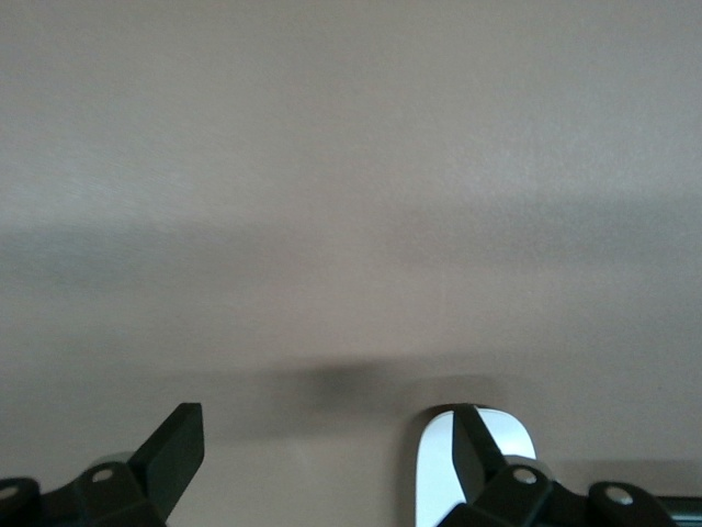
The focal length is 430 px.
How far away from the viewer does point (579,324) sit?
1) 92 mm 2) 202 mm 3) 443 mm
2)
Along the viewing direction, how far away is point (218,254)?
1) 197 mm 2) 632 mm 3) 353 mm
1)
Is point (675,448) more distant from the camera than 380 mm?
1) No 2) Yes
1)
Depth estimate for point (399,451), please.
1) 61 mm 2) 113 mm 3) 210 mm 4) 391 mm
3)
So how far away from us is point (616,478) in this picture?
1) 423 mm 2) 212 mm
2)
